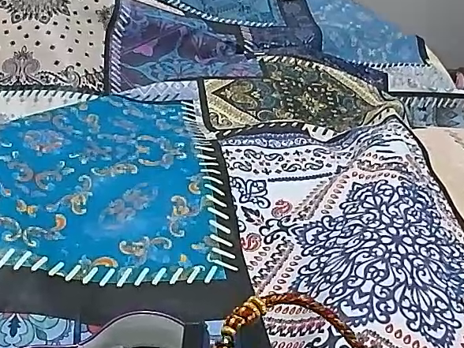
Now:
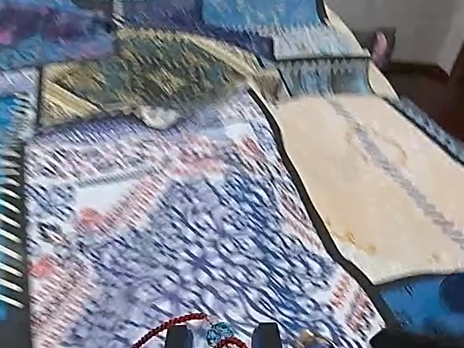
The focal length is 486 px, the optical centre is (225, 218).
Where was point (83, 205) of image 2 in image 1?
[275, 196]
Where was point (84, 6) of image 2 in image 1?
[217, 29]
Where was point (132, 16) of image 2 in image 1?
[260, 42]
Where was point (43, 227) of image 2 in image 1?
[246, 210]
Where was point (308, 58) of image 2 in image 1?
[417, 93]
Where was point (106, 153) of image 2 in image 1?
[287, 156]
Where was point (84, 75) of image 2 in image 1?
[240, 90]
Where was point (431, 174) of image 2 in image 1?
out of view
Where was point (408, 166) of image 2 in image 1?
out of view
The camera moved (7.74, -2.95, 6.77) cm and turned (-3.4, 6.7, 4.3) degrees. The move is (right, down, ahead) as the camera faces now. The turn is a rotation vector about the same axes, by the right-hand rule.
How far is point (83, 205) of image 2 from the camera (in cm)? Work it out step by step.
Match in image 1: (275, 196)
Lens distortion: too large to triangulate
Depth by eye ≈ 27.9 cm
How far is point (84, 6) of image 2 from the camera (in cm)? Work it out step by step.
Match in image 1: (217, 29)
Lens distortion: too large to triangulate
Depth by eye ≈ 62.3 cm
